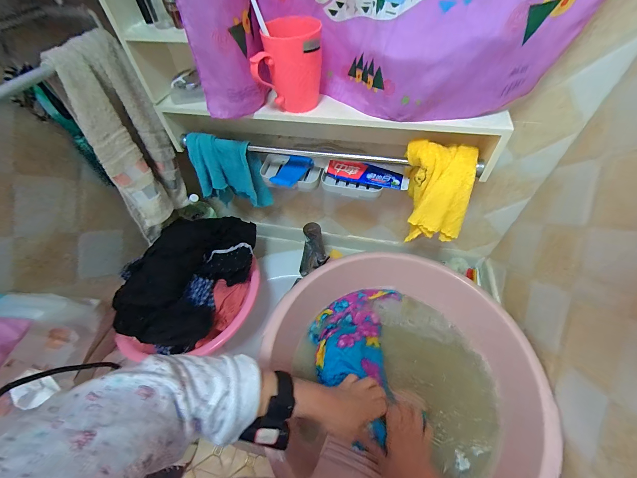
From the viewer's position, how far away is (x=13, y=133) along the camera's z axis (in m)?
0.44

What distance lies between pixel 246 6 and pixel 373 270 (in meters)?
0.53

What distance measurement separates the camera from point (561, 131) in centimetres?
48.7

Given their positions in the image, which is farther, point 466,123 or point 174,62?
point 174,62

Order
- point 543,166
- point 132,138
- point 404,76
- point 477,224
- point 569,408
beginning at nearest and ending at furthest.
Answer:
point 404,76, point 569,408, point 132,138, point 543,166, point 477,224

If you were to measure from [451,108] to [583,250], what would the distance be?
298 mm

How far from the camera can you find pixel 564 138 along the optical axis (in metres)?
0.50

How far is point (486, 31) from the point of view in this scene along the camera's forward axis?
13.18 inches

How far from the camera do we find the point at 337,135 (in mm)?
568

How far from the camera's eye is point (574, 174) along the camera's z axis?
1.547 feet

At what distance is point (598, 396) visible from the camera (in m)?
0.37

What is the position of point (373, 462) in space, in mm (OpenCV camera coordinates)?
(79, 319, 400)

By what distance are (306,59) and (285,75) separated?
0.04m

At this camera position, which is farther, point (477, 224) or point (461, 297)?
point (477, 224)

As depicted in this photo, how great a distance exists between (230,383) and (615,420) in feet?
1.55

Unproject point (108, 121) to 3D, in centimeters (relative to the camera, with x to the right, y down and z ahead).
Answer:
(-33.4, -18.8, 44.6)

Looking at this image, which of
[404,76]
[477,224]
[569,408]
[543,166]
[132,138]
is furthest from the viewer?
[477,224]

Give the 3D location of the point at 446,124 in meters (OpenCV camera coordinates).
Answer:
(0.206, -0.184, 0.449)

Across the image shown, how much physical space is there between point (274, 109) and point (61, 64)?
29.2 centimetres

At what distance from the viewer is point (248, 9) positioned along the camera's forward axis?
1.266 ft

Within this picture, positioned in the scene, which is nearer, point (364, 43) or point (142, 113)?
point (364, 43)

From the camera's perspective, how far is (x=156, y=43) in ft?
1.53

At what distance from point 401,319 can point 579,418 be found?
0.980ft
